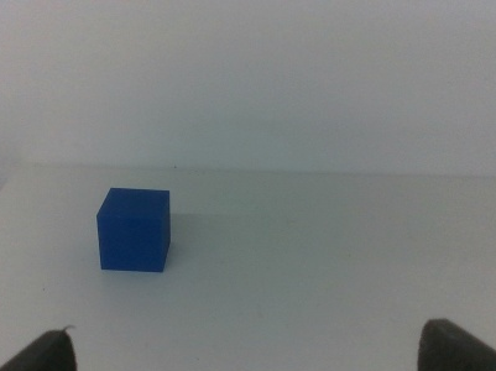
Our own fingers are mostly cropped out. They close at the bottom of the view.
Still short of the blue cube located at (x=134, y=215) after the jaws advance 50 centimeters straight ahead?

No.

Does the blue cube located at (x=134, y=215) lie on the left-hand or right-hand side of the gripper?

left

